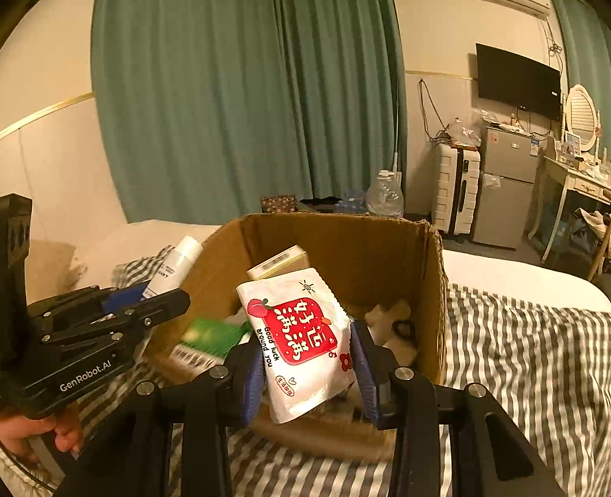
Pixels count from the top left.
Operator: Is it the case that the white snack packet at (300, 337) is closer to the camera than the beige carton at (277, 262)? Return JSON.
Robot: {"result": true}
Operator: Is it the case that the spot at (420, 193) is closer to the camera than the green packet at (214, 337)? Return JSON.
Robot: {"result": false}
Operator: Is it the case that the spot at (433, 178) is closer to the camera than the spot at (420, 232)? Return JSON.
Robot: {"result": false}
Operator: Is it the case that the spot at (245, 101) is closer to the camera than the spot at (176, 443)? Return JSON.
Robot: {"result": false}
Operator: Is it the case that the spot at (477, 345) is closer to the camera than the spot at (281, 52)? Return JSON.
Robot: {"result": true}
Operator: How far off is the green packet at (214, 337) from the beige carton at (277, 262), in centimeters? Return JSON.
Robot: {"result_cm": 12}
